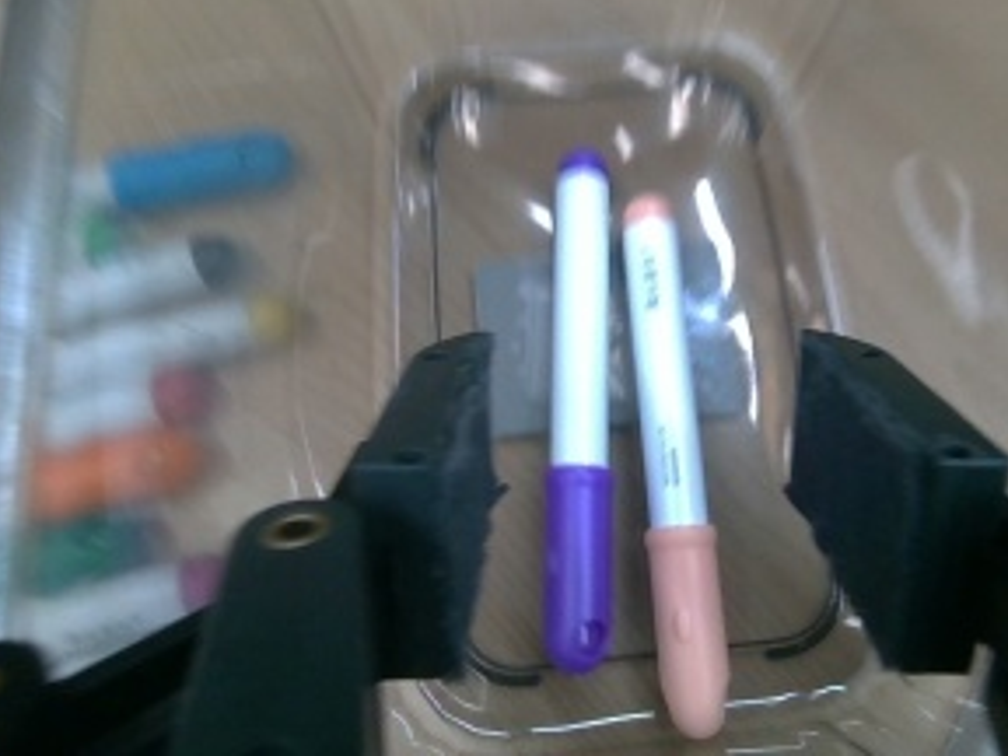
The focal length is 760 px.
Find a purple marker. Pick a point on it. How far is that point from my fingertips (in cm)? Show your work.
Where the fingertips would meet: at (640, 380), depth ≈ 11.2 cm
Purple marker: at (579, 481), depth ≈ 18.2 cm
Forward = object depth - fingertip depth = 18.2 - 11.2 = 7.0 cm
Right of the fingertips ≈ -0.9 cm
Down from the fingertips ≈ 2.8 cm
Straight-line distance = √(forward² + right² + down²) = √(7.0² + (-0.9)² + 2.8²) = 7.6 cm
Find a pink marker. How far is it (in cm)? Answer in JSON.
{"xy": [680, 533], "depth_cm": 18.2}
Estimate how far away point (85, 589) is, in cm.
17.9
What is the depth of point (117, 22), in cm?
24.1
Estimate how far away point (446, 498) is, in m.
0.073
